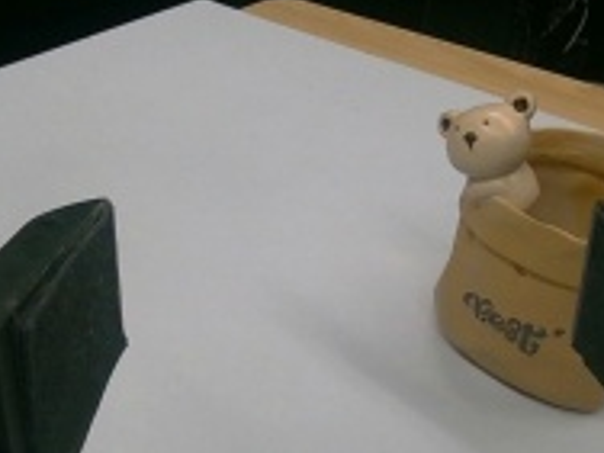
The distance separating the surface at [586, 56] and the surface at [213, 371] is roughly seventy-eight inches.
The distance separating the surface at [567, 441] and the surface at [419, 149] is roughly eight inches.
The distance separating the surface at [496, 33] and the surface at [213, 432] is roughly sixty-three inches.
